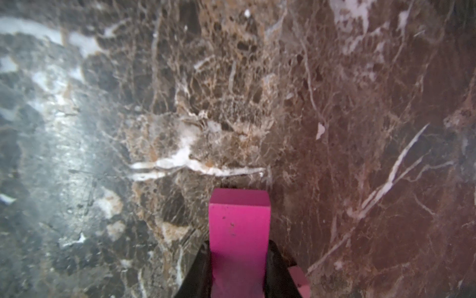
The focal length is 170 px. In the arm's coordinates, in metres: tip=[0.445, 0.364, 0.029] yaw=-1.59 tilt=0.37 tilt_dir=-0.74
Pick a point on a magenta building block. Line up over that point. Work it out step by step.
Magenta building block: pixel (239, 226)
Where the gripper would land: (237, 248)
Offset right in the image: about -0.001 m
Offset up in the image: about 0.020 m
Image right, in the arm's axes = (cos(yaw), sin(yaw)) = (cos(-1.59), sin(-1.59)) = (-0.019, -1.000)
Image up, in the arm's axes = (-sin(yaw), cos(yaw)) = (1.000, -0.019)
Move = offset right * image right + offset up * image up = -0.001 * (-0.019, -1.000) + 0.020 * (1.000, -0.019) = (0.020, 0.001) m
Goal = tip + move = (0.445, 0.364) + (0.020, 0.001) = (0.465, 0.365) m
Distance to move = sqrt(0.020^2 + 0.001^2) = 0.02002 m
Already lined up (within 0.02 m)? 0.02002 >= 0.02, so no
